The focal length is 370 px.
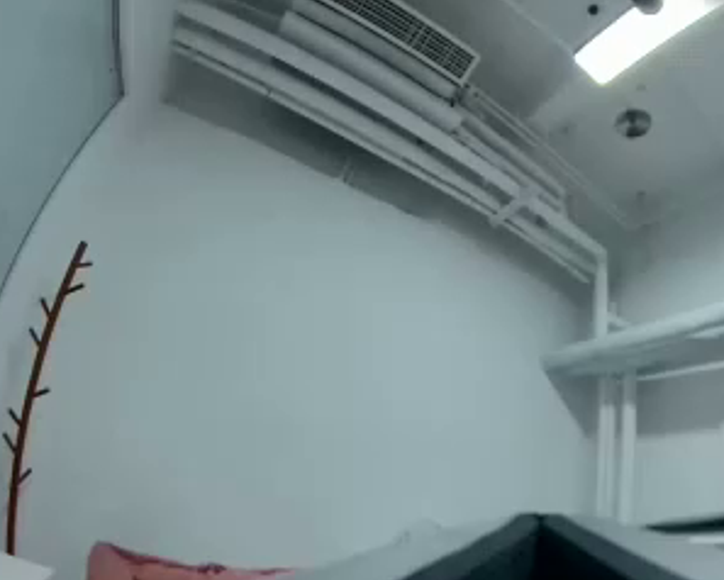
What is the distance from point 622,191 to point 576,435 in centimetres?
185.5

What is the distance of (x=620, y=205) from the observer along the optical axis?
214.8cm

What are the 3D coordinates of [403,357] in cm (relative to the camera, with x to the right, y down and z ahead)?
(20.3, 34.7, 191.8)

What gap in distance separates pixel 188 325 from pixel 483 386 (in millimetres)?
1533

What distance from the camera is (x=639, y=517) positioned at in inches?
58.00

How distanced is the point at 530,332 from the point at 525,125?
1334 mm

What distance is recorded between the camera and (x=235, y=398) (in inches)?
63.76

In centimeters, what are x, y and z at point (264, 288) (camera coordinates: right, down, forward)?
(-45.2, -0.9, 181.8)

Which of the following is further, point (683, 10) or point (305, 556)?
point (305, 556)

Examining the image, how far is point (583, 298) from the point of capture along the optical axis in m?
2.550

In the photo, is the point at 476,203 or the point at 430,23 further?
the point at 476,203

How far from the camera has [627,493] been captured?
151.8 centimetres

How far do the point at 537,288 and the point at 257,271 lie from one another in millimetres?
1804

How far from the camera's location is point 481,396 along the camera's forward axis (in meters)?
1.985

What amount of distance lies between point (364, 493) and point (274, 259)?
117.5 cm

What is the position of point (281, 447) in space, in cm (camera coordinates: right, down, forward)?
(-38.1, 66.4, 160.4)

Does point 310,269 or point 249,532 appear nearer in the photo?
point 249,532

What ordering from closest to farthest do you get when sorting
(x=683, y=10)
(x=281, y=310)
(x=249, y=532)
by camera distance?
1. (x=683, y=10)
2. (x=249, y=532)
3. (x=281, y=310)

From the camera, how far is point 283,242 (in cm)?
192.0

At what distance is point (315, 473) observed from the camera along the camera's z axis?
5.251 feet

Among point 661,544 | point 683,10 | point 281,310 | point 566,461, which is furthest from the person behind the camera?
point 566,461

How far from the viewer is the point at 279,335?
1769 millimetres

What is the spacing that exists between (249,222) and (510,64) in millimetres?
1668
